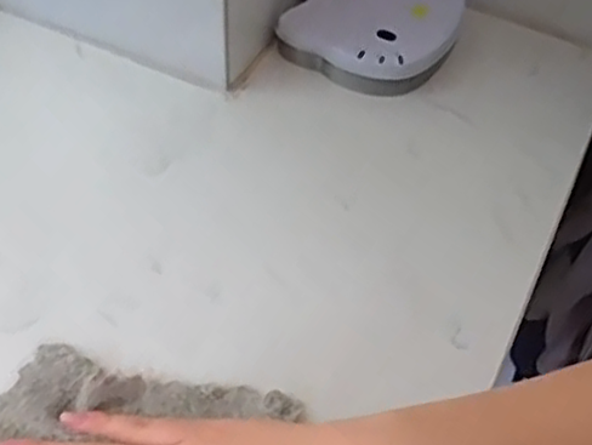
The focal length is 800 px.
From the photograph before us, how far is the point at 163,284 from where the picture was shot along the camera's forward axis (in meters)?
0.390

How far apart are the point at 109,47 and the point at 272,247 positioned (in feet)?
0.589

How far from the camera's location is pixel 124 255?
40.3 centimetres

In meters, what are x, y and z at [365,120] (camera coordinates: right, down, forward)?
(0.041, -0.060, 0.472)

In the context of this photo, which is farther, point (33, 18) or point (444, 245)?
point (33, 18)

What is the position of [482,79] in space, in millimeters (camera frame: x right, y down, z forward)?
(115, -89, 500)

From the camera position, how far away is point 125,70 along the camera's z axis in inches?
19.30

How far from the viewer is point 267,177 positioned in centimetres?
44.2

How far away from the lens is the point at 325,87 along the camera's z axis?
49.0 cm

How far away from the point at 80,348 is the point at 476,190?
224mm

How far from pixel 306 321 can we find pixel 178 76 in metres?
0.188

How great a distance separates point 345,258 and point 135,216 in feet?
0.370

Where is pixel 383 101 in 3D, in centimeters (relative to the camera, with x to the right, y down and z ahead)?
(5.2, -7.2, 48.0)

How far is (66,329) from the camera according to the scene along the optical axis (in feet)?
1.215

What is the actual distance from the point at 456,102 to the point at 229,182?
0.150 metres

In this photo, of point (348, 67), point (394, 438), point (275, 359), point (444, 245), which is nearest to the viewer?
point (394, 438)

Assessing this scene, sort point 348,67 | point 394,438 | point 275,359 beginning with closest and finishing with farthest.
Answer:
point 394,438 → point 275,359 → point 348,67

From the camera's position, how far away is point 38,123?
0.459 m

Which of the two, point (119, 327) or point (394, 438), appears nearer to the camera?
point (394, 438)

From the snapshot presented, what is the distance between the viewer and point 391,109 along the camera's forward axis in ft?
1.570

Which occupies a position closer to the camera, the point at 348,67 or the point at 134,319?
the point at 134,319

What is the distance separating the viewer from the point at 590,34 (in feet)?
1.732

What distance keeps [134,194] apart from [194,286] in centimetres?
7.4
